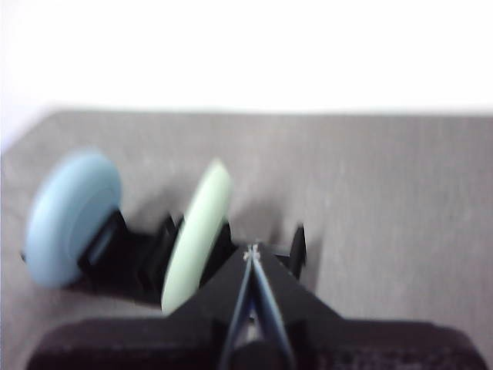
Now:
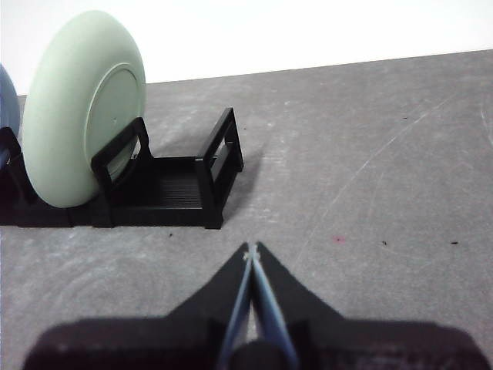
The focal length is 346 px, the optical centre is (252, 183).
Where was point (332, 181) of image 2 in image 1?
[382, 294]
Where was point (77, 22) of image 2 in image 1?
[199, 206]
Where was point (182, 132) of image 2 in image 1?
[249, 198]
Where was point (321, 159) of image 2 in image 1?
[373, 261]
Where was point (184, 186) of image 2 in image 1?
hidden
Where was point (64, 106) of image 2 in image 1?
[191, 271]
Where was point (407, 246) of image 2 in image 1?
out of view
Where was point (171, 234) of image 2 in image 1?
hidden
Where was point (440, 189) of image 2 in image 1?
[469, 321]
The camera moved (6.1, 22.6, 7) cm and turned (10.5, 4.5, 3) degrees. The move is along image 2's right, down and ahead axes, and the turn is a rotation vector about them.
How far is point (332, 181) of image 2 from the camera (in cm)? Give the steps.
Match in image 1: (382, 294)
Lens distortion: small
With the camera's turn undone = (382, 294) rotated by (-10.5, -4.5, -3) degrees = (368, 358)
Parallax in y = 358 - 181 = 177 px
Pixels from centre = 358 - 183 = 175 px
Depth = (focal length · move down - pixels from centre · move ahead) / parallax = (346 · 22.6 - 175 · 7) / 177 = (7819.6 - 1225) / 177 = 6594.6 / 177 = 37.3 cm
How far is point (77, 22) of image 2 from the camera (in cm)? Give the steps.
Match in image 1: (199, 206)
Lens distortion: small
With the camera's turn undone = (199, 206) rotated by (-10.5, -4.5, -3) degrees = (172, 276)
Parallax in y = 276 - 22 = 254 px
Pixels from centre = 276 - 183 = 93 px
Depth = (focal length · move down - pixels from centre · move ahead) / parallax = (346 · 22.6 - 93 · 7) / 254 = (7819.6 - 651) / 254 = 7168.6 / 254 = 28.2 cm
